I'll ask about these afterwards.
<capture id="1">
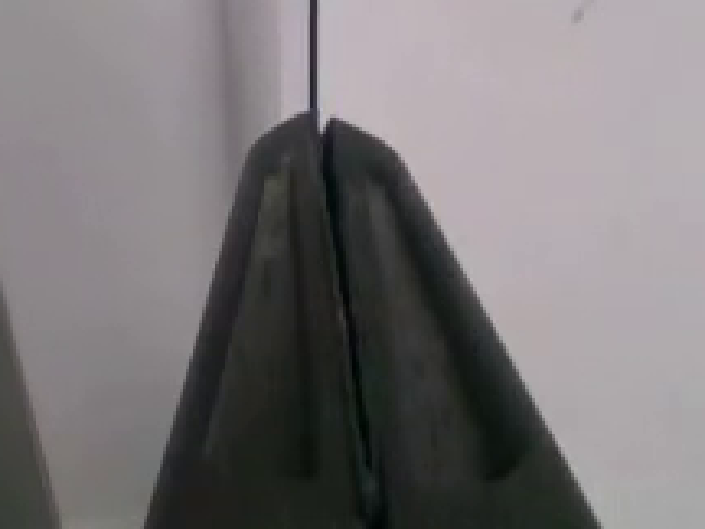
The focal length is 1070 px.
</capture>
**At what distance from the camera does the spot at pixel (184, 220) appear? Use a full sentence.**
The distance between the lens and the spot at pixel (184, 220) is 95.9 cm.

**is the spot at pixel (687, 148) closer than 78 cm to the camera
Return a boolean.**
True

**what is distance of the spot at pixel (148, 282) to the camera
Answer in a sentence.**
The distance between the camera and the spot at pixel (148, 282) comes out to 99.6 cm.

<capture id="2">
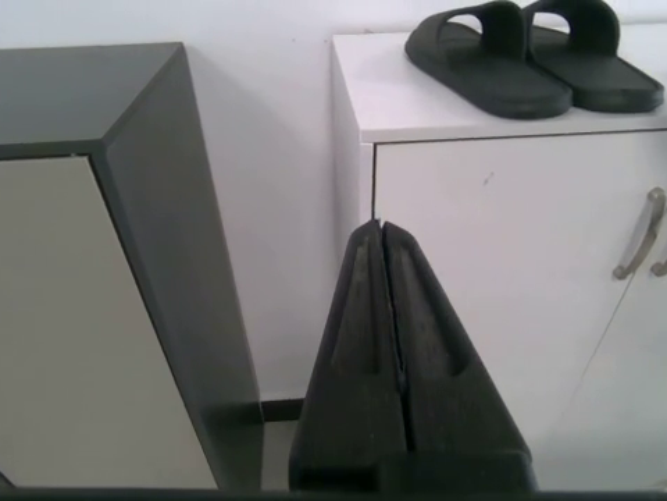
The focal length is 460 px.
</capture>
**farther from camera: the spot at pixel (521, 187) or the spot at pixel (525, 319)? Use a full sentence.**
Looking at the spot at pixel (521, 187) and the spot at pixel (525, 319), the one further back is the spot at pixel (525, 319).

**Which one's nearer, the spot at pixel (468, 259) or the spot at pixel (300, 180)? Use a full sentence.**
From the camera's viewpoint, the closer of the spot at pixel (468, 259) and the spot at pixel (300, 180) is the spot at pixel (468, 259).

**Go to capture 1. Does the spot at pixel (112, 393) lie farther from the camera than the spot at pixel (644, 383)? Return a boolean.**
True

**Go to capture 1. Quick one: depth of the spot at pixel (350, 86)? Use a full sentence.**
Looking through the camera, the spot at pixel (350, 86) is about 49.5 cm away.

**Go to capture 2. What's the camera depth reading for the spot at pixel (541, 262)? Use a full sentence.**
The range from the camera to the spot at pixel (541, 262) is 54.9 cm.

